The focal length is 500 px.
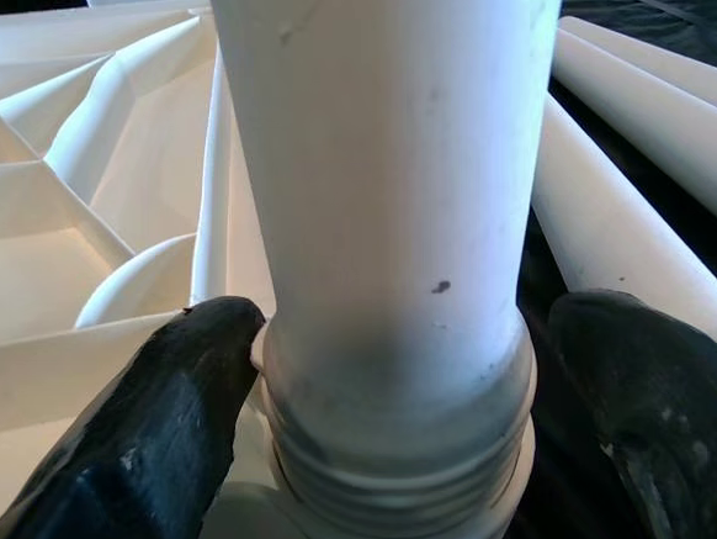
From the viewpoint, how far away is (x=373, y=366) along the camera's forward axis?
64 mm

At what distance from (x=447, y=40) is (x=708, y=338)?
0.056 m

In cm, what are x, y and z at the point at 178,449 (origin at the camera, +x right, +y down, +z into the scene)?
(-2.3, 2.3, 6.6)

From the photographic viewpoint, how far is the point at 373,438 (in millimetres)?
67

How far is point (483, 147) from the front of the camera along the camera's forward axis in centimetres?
5.2

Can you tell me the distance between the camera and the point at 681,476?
61mm

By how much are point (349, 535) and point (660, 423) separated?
0.048 meters

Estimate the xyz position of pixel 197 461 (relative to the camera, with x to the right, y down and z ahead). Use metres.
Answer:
(-0.022, 0.027, 0.070)

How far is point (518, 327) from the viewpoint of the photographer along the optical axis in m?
0.076

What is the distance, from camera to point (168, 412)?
65 mm

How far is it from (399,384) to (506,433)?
21 millimetres

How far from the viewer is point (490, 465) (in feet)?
0.240

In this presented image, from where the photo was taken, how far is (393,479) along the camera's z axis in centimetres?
6.8

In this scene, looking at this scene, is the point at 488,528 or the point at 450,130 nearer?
the point at 450,130

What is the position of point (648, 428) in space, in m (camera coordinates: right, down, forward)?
(0.040, 0.022, 0.067)

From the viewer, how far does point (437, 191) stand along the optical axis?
0.173 ft

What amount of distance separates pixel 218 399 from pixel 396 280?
0.036 metres

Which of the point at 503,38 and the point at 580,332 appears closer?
the point at 503,38

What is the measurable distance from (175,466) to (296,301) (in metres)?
0.026

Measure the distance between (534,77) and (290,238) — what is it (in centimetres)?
3.3

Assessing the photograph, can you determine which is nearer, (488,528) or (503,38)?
(503,38)
